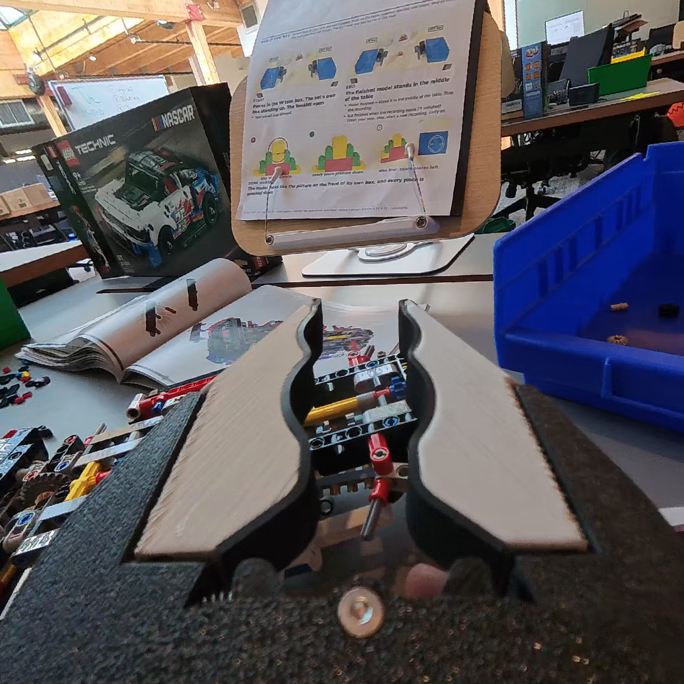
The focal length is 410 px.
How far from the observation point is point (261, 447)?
80 mm

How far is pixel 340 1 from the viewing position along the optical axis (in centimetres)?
50.4

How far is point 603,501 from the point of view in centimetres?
6.7

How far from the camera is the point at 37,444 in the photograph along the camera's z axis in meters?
0.239

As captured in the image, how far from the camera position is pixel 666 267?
0.367 meters

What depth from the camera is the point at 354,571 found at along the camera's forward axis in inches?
7.56

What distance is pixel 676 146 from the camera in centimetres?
35.2

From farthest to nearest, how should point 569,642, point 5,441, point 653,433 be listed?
1. point 5,441
2. point 653,433
3. point 569,642

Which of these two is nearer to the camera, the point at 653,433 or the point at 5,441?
the point at 653,433

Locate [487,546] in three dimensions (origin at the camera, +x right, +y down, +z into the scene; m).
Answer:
(0.023, 0.032, 0.063)

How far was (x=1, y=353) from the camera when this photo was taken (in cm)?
61.3

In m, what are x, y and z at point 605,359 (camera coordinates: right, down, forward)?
(0.134, 0.009, 0.202)

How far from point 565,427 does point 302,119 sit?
52.2cm

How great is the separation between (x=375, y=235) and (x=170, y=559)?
1.390 feet

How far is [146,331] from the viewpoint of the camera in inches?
17.28

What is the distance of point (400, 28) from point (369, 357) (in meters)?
0.424

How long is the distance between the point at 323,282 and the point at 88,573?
0.521 m

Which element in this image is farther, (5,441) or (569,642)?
(5,441)

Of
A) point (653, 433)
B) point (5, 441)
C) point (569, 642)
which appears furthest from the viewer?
point (5, 441)

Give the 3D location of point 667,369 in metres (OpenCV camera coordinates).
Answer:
(0.151, 0.012, 0.183)

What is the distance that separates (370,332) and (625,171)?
254 millimetres

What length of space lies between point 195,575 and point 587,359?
21.3 centimetres
